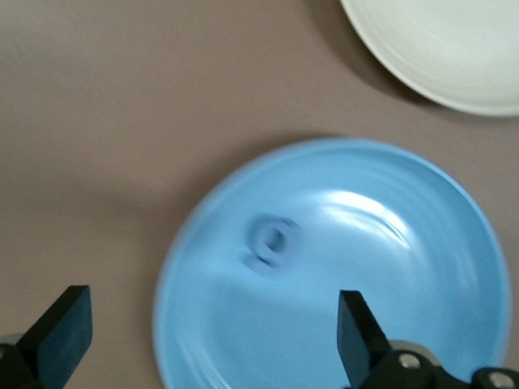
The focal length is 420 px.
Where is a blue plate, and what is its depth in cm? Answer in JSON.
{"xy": [323, 217], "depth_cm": 24.4}
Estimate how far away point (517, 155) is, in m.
0.260
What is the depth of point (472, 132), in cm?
25.5
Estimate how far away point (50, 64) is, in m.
0.226
